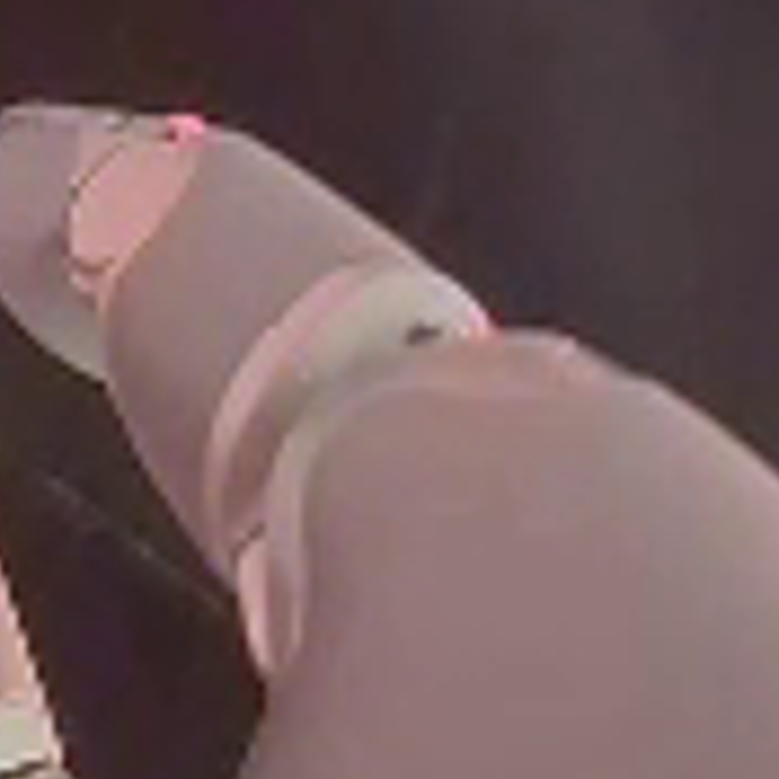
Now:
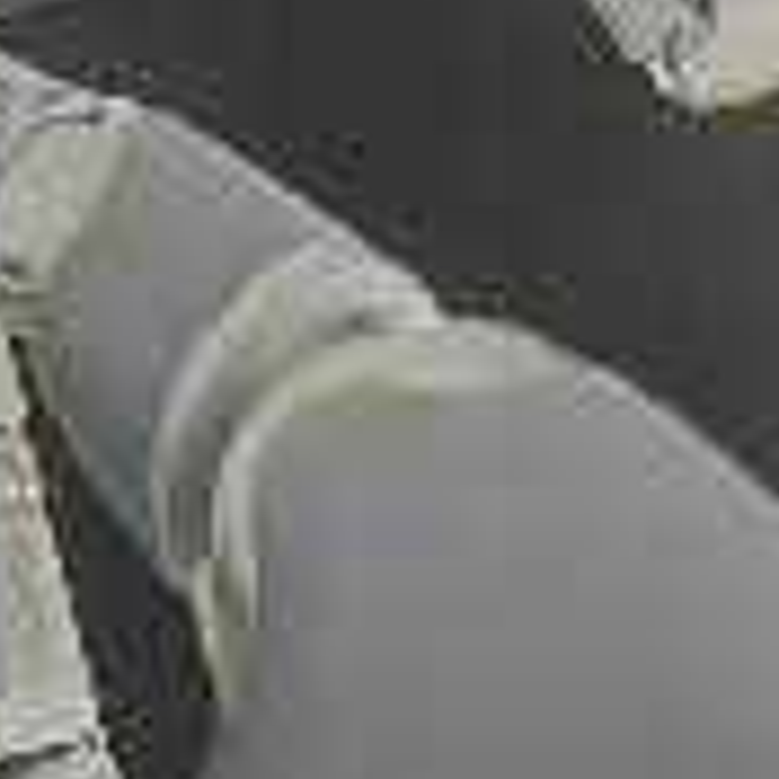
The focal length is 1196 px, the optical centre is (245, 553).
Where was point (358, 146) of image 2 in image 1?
[42, 4]
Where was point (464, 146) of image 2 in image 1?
out of view
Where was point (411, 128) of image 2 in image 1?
out of view
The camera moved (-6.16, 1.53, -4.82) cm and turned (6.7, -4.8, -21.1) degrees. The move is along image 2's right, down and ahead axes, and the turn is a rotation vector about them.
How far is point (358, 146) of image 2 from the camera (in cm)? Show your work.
In image 1: (42, 4)
Lens distortion: too large to triangulate
Depth by eye ≈ 96.1 cm
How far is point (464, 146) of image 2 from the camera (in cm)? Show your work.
In image 1: out of view, so can't triangulate
Depth by eye ≈ 94.3 cm
